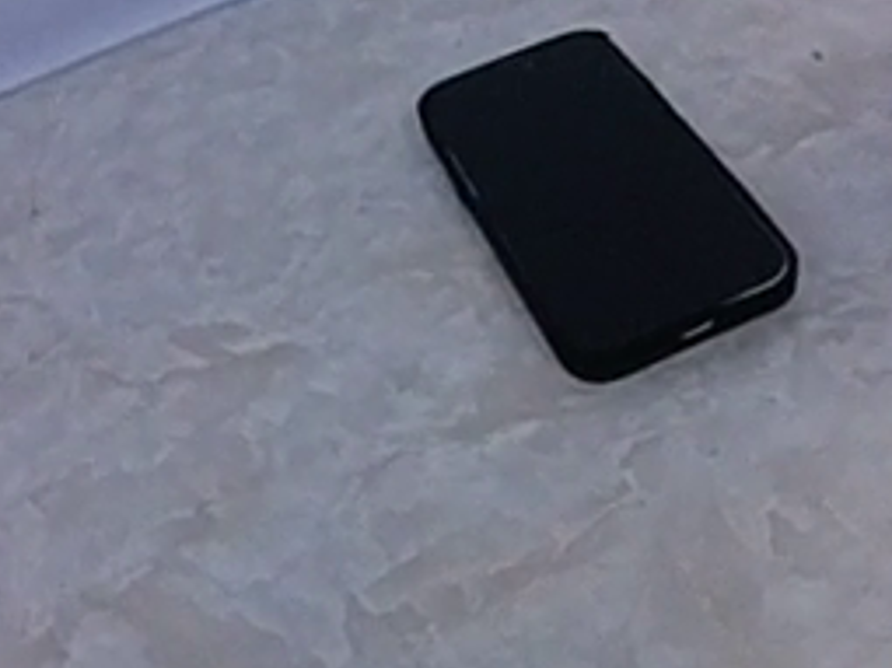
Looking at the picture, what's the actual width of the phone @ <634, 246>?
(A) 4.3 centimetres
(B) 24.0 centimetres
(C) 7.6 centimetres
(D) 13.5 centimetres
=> (C) 7.6 centimetres
